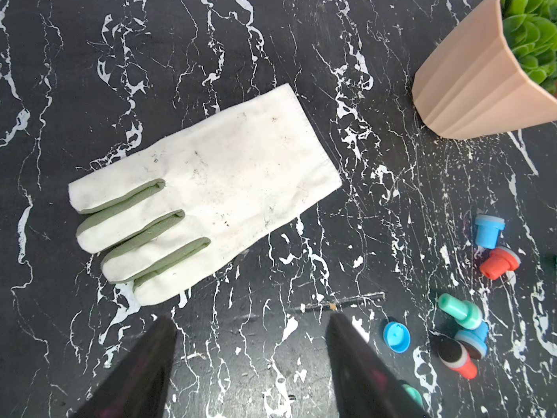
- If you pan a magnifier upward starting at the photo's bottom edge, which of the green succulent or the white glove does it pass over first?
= the white glove
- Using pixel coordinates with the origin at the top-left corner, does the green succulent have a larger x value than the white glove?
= yes
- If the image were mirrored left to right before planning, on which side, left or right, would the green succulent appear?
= left
